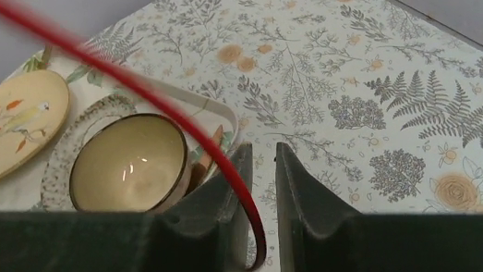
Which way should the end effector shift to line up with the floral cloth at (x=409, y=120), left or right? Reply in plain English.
The side of the gripper that the floral cloth at (x=409, y=120) is on is the right.

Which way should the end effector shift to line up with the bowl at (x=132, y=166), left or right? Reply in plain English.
The side of the gripper that the bowl at (x=132, y=166) is on is the left.

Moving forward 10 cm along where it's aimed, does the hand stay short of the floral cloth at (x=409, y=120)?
yes

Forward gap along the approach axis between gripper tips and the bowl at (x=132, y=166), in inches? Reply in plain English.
The forward offset of the bowl at (x=132, y=166) from the gripper's fingertips along the gripper's axis is 5.5 in.

